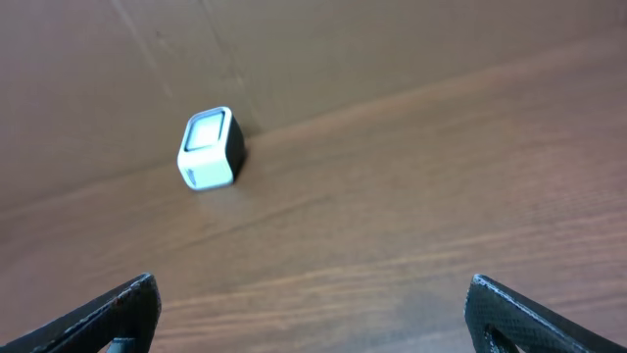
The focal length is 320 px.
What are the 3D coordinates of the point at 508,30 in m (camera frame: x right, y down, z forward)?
(0.336, -0.244, 0.533)

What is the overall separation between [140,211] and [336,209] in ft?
1.211

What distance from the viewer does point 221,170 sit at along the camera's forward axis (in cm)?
51.2

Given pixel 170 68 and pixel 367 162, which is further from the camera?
pixel 170 68

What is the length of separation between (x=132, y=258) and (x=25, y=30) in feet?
1.541

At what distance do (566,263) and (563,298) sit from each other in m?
0.033

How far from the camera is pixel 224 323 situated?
31.1 cm

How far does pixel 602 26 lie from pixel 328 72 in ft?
1.511

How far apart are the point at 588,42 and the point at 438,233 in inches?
18.79

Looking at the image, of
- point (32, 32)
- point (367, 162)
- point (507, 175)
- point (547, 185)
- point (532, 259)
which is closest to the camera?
point (532, 259)

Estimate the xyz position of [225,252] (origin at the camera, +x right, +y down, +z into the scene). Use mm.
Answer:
(-105, 96, 394)

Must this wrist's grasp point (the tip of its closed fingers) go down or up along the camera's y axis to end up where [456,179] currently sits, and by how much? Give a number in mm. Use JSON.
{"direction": "up", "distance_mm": 29}

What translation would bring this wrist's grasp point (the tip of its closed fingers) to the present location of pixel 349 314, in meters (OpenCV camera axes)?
(0.034, 0.087, 0.181)

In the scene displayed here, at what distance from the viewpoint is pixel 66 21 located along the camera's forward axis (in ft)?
1.812

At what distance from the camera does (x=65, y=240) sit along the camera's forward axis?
22.05 inches

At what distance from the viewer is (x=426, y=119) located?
49.3 centimetres

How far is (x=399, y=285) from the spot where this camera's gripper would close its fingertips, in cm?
21.3

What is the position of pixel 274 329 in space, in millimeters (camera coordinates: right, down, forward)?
(-32, 141, 287)

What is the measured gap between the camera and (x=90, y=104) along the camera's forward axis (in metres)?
0.639

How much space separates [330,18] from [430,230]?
396 millimetres

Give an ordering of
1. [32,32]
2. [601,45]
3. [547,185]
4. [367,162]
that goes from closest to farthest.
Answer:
[547,185] < [367,162] < [601,45] < [32,32]

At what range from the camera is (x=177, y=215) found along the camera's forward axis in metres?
0.504

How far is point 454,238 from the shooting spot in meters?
0.303

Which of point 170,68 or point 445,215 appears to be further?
point 170,68

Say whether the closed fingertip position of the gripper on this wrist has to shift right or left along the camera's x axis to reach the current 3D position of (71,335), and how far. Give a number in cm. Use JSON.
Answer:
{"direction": "left", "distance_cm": 4.7}

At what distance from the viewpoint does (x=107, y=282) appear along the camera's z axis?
1.387 feet

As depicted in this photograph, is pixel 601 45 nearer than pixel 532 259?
No
